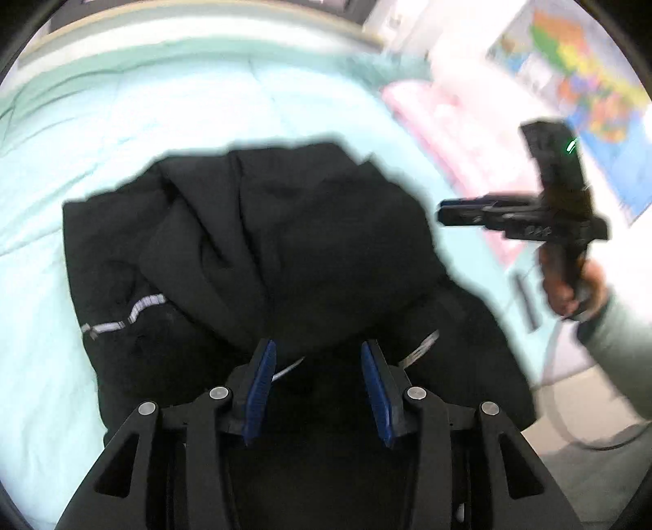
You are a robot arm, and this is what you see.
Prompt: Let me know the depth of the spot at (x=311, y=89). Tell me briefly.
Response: From where the picture was taken, the spot at (x=311, y=89) is about 55.4 centimetres away.

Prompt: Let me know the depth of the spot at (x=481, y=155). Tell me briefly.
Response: From where the picture was taken, the spot at (x=481, y=155) is about 62.5 centimetres away.

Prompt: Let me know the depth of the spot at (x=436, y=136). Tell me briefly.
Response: From where the picture was taken, the spot at (x=436, y=136) is about 66.6 centimetres away.

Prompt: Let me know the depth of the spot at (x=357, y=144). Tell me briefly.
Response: From where the picture was taken, the spot at (x=357, y=144) is about 49.3 centimetres away.

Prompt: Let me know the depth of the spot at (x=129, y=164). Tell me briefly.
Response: From where the picture was taken, the spot at (x=129, y=164) is about 25.2 centimetres away.

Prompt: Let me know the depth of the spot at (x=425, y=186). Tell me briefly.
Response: From where the picture was taken, the spot at (x=425, y=186) is about 52.2 centimetres away.

